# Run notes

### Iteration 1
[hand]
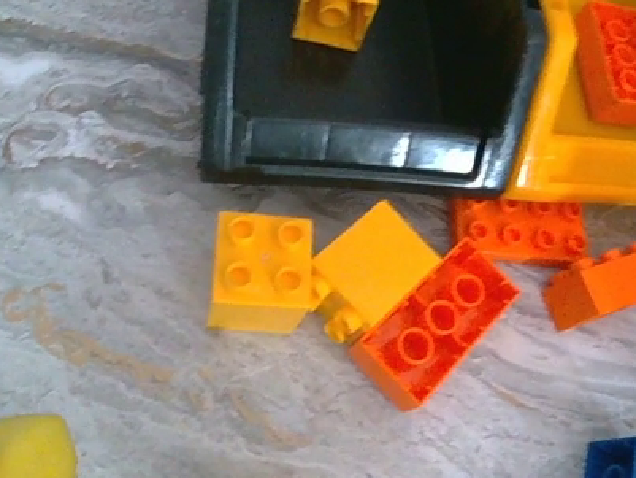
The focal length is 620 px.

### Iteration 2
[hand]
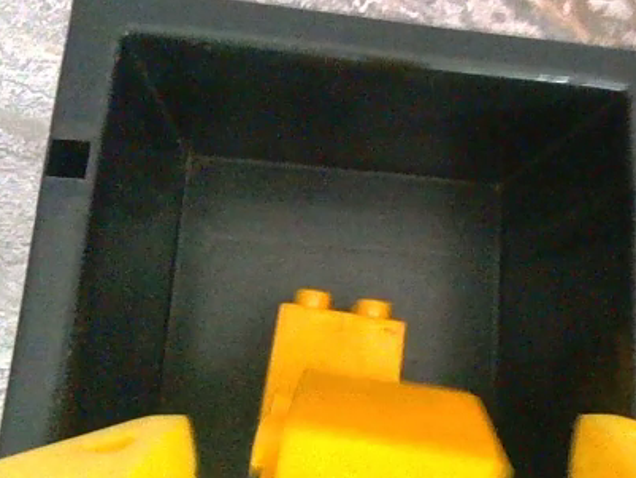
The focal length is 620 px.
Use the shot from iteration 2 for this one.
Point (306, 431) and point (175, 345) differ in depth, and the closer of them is point (306, 431).
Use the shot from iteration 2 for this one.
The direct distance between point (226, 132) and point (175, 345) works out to 63 millimeters.
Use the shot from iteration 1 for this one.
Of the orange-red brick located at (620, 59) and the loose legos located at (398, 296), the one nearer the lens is the loose legos.
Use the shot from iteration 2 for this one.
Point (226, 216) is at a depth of 189 millimeters.
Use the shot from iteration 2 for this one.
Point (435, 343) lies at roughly 186 millimeters from the camera.
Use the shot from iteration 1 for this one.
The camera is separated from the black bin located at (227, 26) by 200 millimeters.
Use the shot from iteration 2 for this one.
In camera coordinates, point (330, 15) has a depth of 120 millimeters.
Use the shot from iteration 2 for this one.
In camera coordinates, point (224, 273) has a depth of 187 millimeters.
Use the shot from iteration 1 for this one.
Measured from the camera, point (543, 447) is 244 millimeters away.
